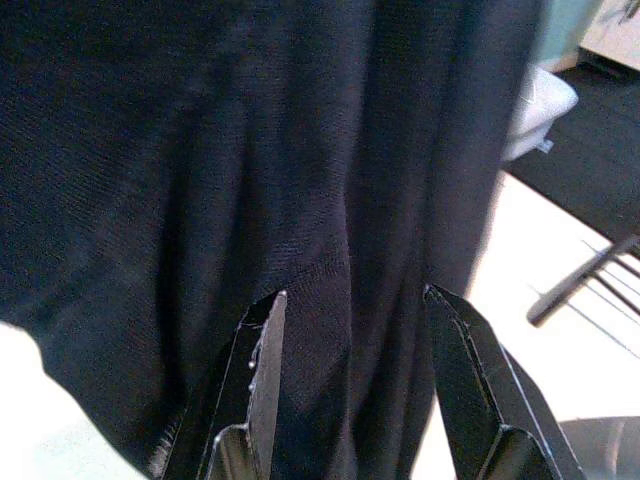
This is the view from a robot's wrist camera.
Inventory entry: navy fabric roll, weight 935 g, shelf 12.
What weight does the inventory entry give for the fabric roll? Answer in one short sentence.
The entry gives a weight of 935 g.

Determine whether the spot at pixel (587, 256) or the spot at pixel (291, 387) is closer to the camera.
The spot at pixel (291, 387)

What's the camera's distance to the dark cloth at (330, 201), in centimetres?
10.0 centimetres

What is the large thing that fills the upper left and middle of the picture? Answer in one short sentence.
It is a piece of dark navy or black fabric.

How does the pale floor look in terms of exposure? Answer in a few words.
Very bright and overexposed.

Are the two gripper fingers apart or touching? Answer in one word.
Apart

